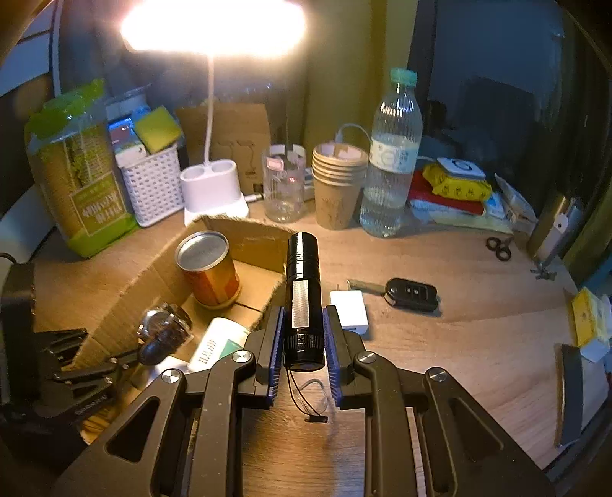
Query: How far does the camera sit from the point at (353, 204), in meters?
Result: 0.323 meters
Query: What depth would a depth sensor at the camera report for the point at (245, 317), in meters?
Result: 0.232 meters
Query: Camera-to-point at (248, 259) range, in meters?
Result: 0.279 meters
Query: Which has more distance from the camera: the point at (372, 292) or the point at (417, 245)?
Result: the point at (417, 245)
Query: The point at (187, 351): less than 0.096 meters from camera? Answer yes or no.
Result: no
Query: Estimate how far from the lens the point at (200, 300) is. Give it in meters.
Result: 0.226 meters
